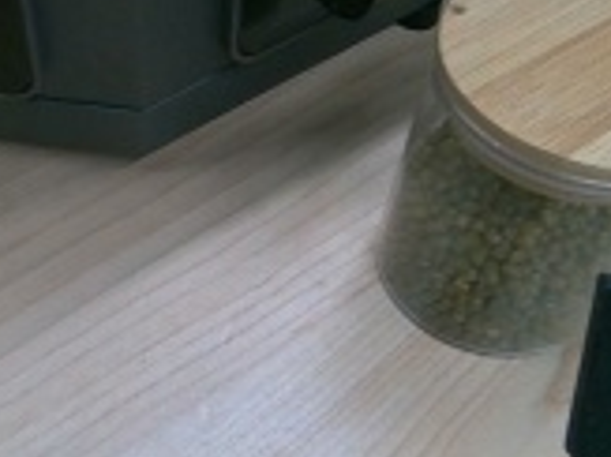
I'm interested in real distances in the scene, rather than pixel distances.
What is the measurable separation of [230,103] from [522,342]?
0.368ft

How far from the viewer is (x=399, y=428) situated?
0.210 meters

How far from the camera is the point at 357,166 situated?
0.263m

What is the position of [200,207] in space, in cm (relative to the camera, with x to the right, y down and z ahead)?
(-3.2, -0.6, 24.4)

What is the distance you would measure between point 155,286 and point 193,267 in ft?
0.040

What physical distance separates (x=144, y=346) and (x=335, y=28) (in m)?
0.126

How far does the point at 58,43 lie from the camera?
8.47 inches

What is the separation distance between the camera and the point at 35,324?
0.211 m

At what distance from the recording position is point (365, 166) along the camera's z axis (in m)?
0.263

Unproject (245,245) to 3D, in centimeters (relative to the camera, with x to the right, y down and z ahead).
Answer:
(-1.8, 0.5, 23.8)

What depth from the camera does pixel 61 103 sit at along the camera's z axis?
233 mm

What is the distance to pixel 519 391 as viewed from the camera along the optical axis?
0.222m

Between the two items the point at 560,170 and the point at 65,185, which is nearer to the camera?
the point at 560,170

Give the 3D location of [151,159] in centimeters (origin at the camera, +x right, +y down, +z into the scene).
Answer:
(-4.8, -2.2, 25.4)

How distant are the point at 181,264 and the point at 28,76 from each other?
0.224 feet

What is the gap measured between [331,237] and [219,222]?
0.033 metres

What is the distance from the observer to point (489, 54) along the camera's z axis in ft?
0.613

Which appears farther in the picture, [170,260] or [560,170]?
[170,260]

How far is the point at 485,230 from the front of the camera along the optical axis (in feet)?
0.656

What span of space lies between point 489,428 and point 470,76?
8.8cm
